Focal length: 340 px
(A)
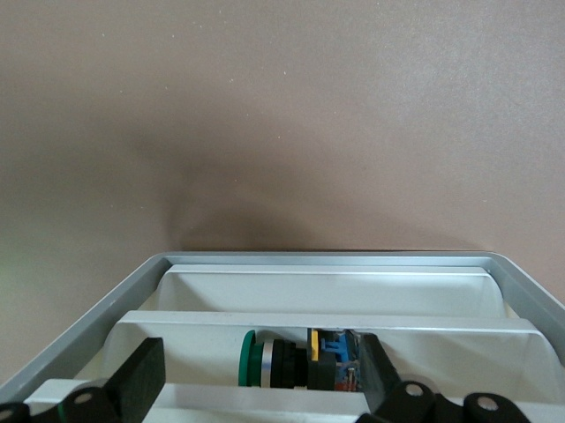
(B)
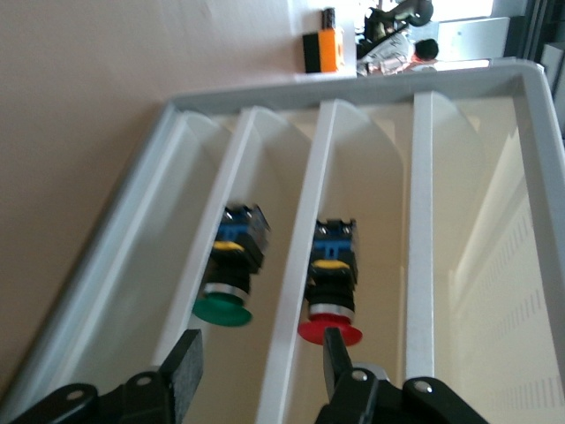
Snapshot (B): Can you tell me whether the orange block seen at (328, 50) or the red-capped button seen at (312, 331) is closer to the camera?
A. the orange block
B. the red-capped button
B.
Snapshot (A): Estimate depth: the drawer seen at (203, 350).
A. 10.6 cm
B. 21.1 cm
B.
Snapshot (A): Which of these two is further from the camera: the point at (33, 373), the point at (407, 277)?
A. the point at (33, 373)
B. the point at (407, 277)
B.
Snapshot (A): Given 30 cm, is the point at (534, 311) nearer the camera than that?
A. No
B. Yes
B.
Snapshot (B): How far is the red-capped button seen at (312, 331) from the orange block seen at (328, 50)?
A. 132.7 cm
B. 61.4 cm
B.
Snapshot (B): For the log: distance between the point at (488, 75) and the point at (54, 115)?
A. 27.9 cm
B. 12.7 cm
A.
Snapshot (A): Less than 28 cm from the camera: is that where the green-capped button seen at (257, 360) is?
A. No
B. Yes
B.
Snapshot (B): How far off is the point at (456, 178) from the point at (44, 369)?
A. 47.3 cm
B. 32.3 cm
B.
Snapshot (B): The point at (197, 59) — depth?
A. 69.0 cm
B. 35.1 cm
B.
